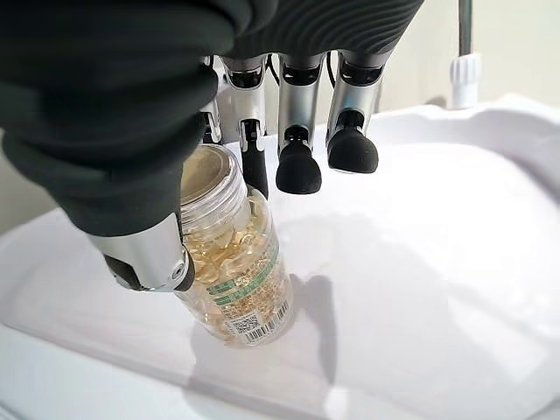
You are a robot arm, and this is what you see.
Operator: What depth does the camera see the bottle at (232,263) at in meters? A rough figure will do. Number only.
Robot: 0.11
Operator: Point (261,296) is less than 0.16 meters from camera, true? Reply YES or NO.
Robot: YES
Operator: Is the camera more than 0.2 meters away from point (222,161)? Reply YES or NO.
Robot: NO
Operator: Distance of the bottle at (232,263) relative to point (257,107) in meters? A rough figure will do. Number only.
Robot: 0.08
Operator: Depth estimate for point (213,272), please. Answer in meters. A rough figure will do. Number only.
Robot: 0.11
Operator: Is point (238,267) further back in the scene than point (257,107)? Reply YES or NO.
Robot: NO
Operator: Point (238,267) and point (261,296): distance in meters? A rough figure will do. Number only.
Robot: 0.02
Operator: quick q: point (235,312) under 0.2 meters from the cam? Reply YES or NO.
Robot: YES
